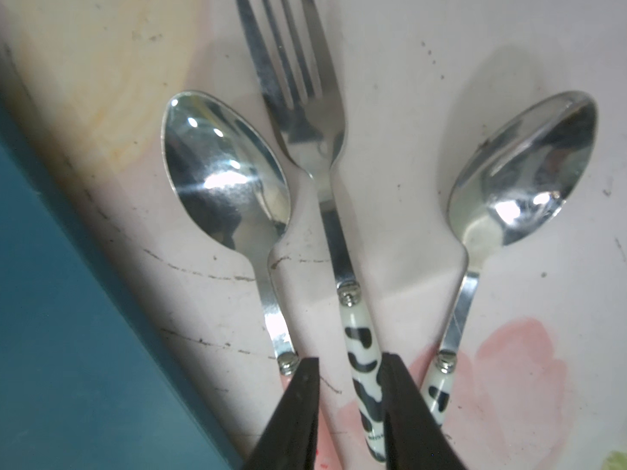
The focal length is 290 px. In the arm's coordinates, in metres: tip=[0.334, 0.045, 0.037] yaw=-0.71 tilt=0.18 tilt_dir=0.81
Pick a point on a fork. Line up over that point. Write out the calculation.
Fork: pixel (306, 115)
Going straight down, the gripper lands at: (348, 340)
Gap right in the image ≈ -0.013 m
Gap up in the image ≈ 0.075 m
Image right, in the arm's axes = (cos(yaw), sin(yaw)) = (cos(-0.71), sin(-0.71)) = (0.758, -0.652)
Image up, in the arm's axes = (-sin(yaw), cos(yaw)) = (0.652, 0.758)
Move = gap right × image right + gap up × image up = -0.013 × (0.758, -0.652) + 0.075 × (0.652, 0.758) = (0.039, 0.065) m
Goal = tip + move = (0.334, 0.045) + (0.039, 0.065) = (0.373, 0.110) m
Length of the move = √(0.039² + 0.065²) = 0.076 m
Lined up to begin with (within 0.02 m)? 0.076 ≥ 0.02, so no
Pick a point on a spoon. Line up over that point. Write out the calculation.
Spoon: pixel (518, 178)
Going straight down, the gripper lands at: (348, 340)
Gap right in the image ≈ 0.049 m
Gap up in the image ≈ 0.060 m
Image right, in the arm's axes = (cos(yaw), sin(yaw)) = (cos(-0.71), sin(-0.71)) = (0.758, -0.652)
Image up, in the arm's axes = (-sin(yaw), cos(yaw)) = (0.652, 0.758)
Move = gap right × image right + gap up × image up = 0.049 × (0.758, -0.652) + 0.060 × (0.652, 0.758) = (0.076, 0.014) m
Goal = tip + move = (0.334, 0.045) + (0.076, 0.014) = (0.410, 0.059) m
Length of the move = √(0.076² + 0.014²) = 0.077 m
Lined up to begin with (within 0.02 m)? 0.077 ≥ 0.02, so no
